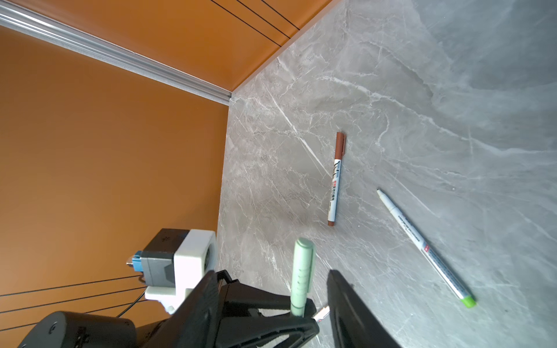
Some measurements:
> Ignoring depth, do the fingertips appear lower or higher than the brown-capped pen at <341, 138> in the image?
lower
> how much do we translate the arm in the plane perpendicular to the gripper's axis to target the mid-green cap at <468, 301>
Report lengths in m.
right: 0.18 m; down: 0.09 m
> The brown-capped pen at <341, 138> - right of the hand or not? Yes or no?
yes
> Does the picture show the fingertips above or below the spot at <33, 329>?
above
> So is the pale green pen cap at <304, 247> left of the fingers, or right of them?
right
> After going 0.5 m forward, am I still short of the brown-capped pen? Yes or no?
no
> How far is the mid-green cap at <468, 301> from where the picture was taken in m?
0.18 m
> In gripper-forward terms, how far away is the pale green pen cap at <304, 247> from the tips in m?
0.04 m
